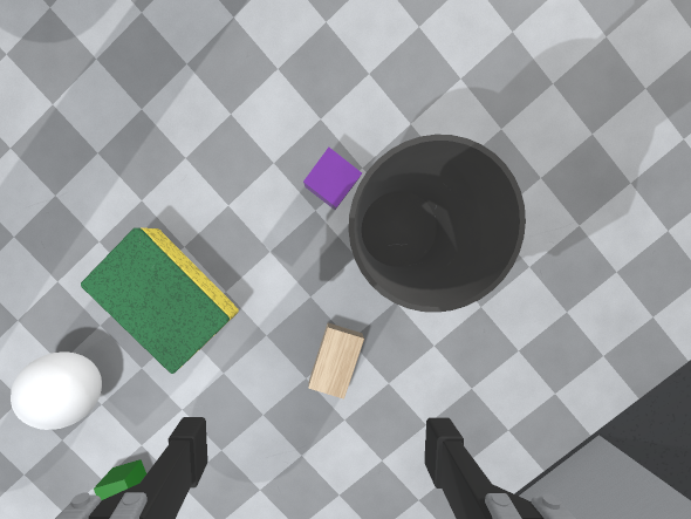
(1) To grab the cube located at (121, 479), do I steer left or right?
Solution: Left.
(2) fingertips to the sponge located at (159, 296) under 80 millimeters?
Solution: No.
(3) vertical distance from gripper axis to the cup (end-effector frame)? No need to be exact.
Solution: Up: 93 millimeters.
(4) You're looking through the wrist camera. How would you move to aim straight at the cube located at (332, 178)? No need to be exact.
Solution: Right: 11 millimeters; up: 124 millimeters.
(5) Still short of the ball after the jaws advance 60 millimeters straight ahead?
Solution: Yes.
